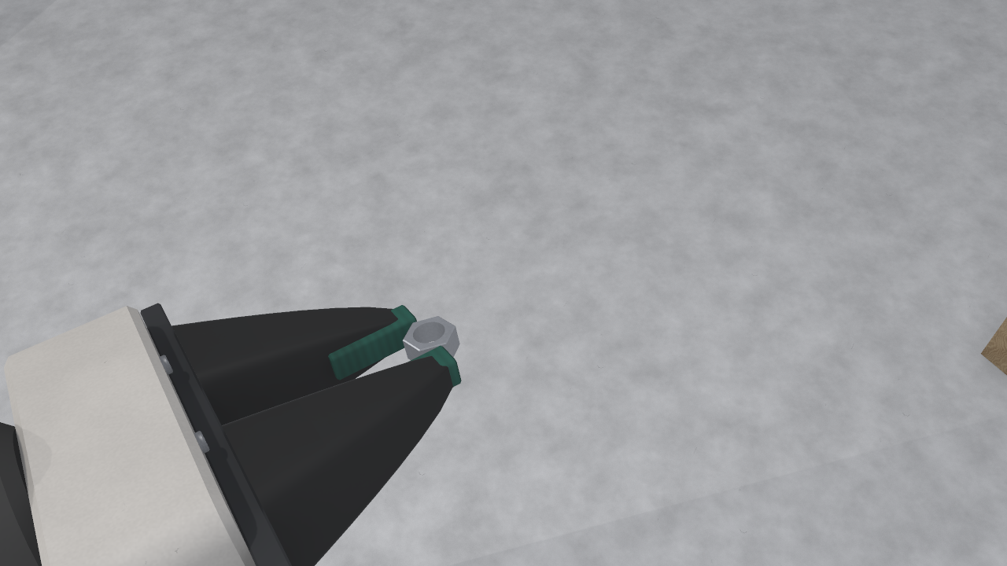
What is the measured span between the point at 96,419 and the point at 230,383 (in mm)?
35

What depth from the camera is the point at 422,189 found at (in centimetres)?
163.6

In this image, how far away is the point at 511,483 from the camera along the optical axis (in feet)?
4.169

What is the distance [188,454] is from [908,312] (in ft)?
4.725

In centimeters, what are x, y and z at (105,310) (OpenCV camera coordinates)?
(-66.8, 4.5, 148.7)

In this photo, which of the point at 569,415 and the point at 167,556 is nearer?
the point at 167,556

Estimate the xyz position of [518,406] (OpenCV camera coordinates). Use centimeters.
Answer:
(2.2, 18.8, 134.8)

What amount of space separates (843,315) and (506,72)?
0.835 meters

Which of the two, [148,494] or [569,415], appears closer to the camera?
[148,494]

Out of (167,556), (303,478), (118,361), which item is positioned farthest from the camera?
(118,361)

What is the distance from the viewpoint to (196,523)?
17.2 centimetres

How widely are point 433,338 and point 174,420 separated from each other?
0.075 meters

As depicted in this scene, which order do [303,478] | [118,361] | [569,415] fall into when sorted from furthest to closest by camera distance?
[569,415] > [118,361] > [303,478]

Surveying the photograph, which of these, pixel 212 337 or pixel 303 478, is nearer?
pixel 303 478

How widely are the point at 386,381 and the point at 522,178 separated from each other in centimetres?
144.6

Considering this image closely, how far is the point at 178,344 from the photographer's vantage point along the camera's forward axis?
0.239 m

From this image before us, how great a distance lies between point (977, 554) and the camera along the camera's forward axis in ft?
3.894

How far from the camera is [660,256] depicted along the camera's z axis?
59.87 inches

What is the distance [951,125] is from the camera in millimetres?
1698

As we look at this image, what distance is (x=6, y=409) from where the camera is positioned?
1.374m

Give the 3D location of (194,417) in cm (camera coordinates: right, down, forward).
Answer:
(-7.4, 3.2, 21.4)

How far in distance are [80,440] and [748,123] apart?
1.662 m

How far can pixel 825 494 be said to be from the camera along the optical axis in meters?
1.246
